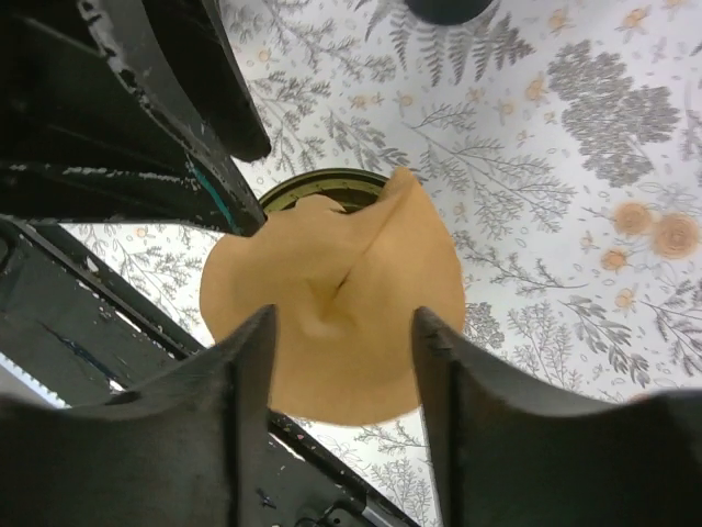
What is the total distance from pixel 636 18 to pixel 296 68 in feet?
0.96

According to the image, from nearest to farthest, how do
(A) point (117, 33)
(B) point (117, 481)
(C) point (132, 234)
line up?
1. (B) point (117, 481)
2. (A) point (117, 33)
3. (C) point (132, 234)

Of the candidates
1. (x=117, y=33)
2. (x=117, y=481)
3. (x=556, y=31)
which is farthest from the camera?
(x=556, y=31)

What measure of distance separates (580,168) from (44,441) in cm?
42.1

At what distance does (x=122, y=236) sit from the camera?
1.369ft

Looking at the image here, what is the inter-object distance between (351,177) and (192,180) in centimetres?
8.0

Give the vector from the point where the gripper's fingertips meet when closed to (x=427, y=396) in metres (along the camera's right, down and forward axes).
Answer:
(0.023, 0.018, -0.034)

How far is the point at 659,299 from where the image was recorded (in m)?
0.38

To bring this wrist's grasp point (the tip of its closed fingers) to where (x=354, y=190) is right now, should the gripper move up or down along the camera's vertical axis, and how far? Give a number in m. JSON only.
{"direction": "up", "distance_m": 0.051}

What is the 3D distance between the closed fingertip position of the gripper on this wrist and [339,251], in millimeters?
28

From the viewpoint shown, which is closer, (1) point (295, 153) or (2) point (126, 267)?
(1) point (295, 153)

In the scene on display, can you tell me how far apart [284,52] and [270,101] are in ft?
0.15

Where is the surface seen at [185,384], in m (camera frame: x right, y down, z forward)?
(-0.031, 0.023, 0.082)

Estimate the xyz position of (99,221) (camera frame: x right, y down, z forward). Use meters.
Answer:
(-0.077, -0.014, 0.132)

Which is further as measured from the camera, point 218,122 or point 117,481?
point 218,122

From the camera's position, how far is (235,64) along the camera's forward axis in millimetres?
150

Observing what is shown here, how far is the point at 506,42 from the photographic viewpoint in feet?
1.21

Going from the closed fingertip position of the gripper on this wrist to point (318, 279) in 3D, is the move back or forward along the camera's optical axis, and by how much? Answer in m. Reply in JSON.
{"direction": "forward", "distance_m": 0.021}

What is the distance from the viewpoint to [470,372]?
88 mm

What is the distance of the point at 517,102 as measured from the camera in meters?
0.37

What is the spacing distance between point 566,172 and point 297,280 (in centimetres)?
30.8

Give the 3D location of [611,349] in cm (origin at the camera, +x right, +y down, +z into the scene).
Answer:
(24.2, 7.8, 39.3)

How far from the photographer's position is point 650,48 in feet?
1.18

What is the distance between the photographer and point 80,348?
43.2cm

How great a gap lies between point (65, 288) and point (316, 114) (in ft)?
0.99

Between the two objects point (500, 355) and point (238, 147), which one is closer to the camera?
point (238, 147)

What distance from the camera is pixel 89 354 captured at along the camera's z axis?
17.04 inches
